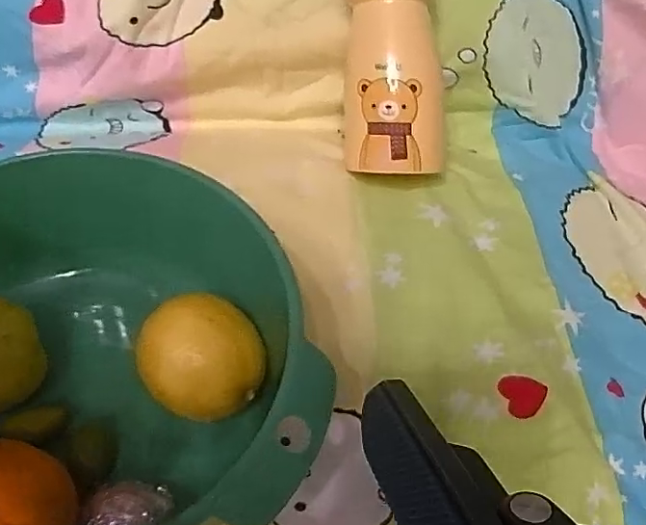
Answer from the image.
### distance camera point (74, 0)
approximately 14.6 in

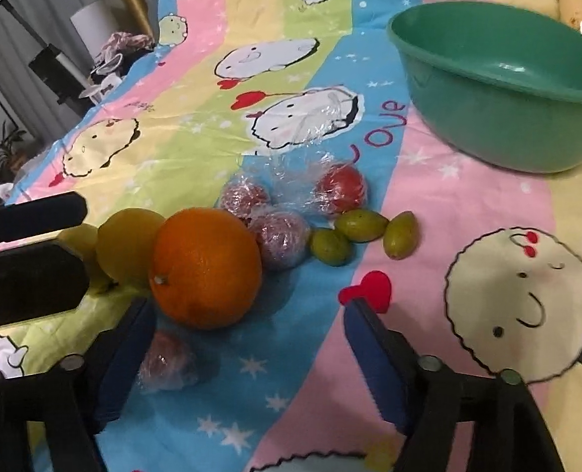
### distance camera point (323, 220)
approximately 7.4 in

